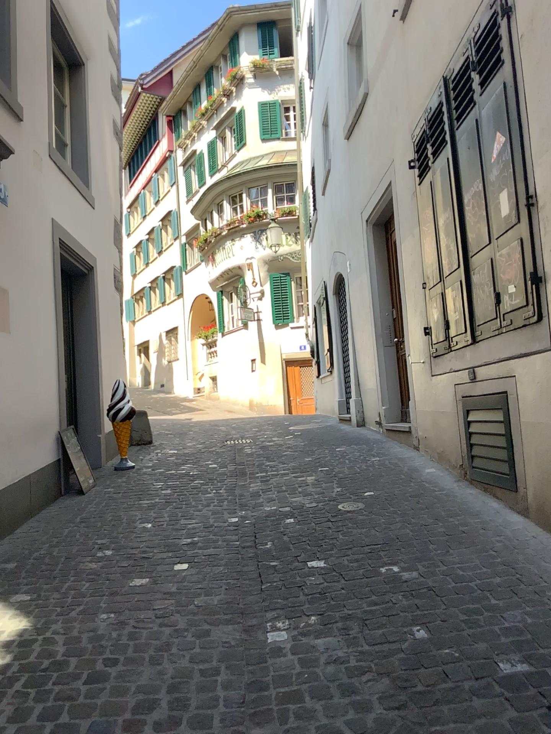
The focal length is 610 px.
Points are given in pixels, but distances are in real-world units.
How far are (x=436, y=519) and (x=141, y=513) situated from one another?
2123 mm

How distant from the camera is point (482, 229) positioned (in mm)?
4062

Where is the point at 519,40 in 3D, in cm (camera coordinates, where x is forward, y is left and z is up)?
(325, -129, 173)

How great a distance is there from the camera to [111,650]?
2.52 metres

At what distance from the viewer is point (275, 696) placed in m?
2.15

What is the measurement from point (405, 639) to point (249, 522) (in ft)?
6.20

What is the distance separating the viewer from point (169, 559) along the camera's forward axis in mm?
3562

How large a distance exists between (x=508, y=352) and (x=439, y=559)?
1.35m

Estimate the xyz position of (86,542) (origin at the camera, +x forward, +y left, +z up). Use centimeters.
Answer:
(393, 122, -114)

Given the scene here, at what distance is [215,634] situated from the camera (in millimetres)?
2635

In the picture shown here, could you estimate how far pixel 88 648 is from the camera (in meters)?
2.55

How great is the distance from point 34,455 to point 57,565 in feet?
4.81

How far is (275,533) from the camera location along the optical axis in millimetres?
3930

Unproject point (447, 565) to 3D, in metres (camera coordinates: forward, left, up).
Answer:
(3.15, -0.88, -1.03)

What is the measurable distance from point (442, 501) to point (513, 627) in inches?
70.5

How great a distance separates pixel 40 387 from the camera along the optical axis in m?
4.95

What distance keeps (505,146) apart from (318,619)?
110 inches

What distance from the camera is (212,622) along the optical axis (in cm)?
274
